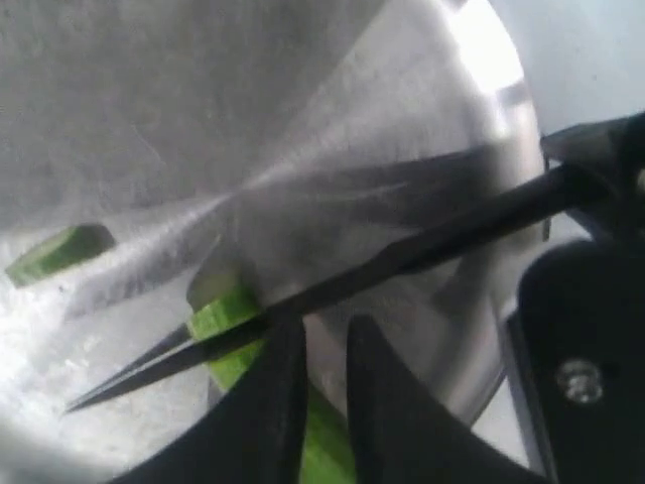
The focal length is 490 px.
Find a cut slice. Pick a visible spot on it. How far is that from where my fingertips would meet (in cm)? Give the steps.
Where the fingertips would meet: at (327, 352), depth ≈ 12.0 cm
Cut slice: at (60, 253), depth ≈ 16.1 cm
Ahead = object depth - fingertip depth = 16.1 - 12.0 = 4.1 cm
Right of the fingertips ≈ -8.5 cm
Down from the fingertips ≈ -2.1 cm
Straight-line distance = √(ahead² + right² + down²) = √(4.1² + (-8.5)² + (-2.1)²) = 9.7 cm
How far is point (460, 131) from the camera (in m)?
0.210
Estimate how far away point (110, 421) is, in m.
0.164
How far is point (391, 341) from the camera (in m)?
0.196
